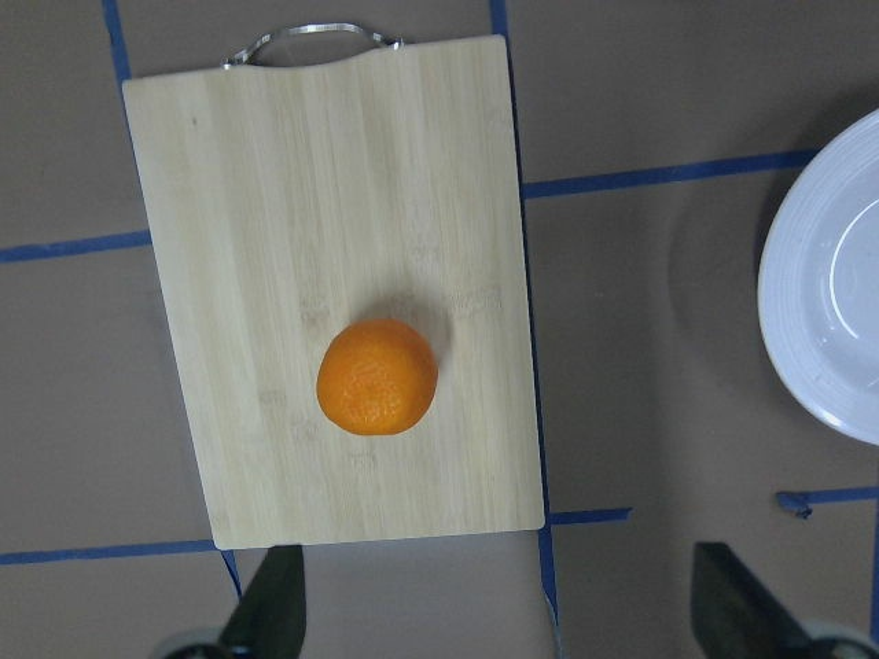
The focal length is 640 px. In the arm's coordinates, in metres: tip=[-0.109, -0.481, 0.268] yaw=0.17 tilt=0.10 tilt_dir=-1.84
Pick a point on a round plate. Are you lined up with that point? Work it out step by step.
Round plate: pixel (819, 267)
Going straight down, the gripper lands at: (482, 337)
Gap right in the picture ~ 0.209 m
Gap up in the picture ~ 0.043 m
Picture right, in the arm's axes = (cos(yaw), sin(yaw)) = (cos(0.17), sin(0.17)) = (0.986, 0.169)
Picture up, in the arm's axes = (-sin(yaw), cos(yaw)) = (-0.169, 0.986)
Move = gap right * picture right + gap up * picture up = 0.209 * (0.986, 0.169) + 0.043 * (-0.169, 0.986) = (0.199, 0.078) m
Goal = tip + move = (-0.109, -0.481) + (0.199, 0.078) = (0.090, -0.403) m
Distance to move = sqrt(0.199**2 + 0.078**2) = 0.214 m
Lined up (within 0.02 m)? 0.214 >= 0.02, so no
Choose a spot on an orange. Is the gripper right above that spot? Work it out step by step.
Orange: pixel (377, 376)
Going straight down, the gripper lands at: (482, 337)
Gap right in the picture ~ -0.059 m
Gap up in the picture ~ -0.007 m
Picture right, in the arm's axes = (cos(yaw), sin(yaw)) = (cos(0.17), sin(0.17)) = (0.986, 0.169)
Picture up, in the arm's axes = (-sin(yaw), cos(yaw)) = (-0.169, 0.986)
Move = gap right * picture right + gap up * picture up = -0.059 * (0.986, 0.169) + (-0.007) * (-0.169, 0.986) = (-0.057, -0.017) m
Goal = tip + move = (-0.109, -0.481) + (-0.057, -0.017) = (-0.166, -0.498) m
Distance to move = sqrt((-0.057)**2 + (-0.017)**2) = 0.059 m
Lined up (within 0.02 m)? 0.059 >= 0.02, so no
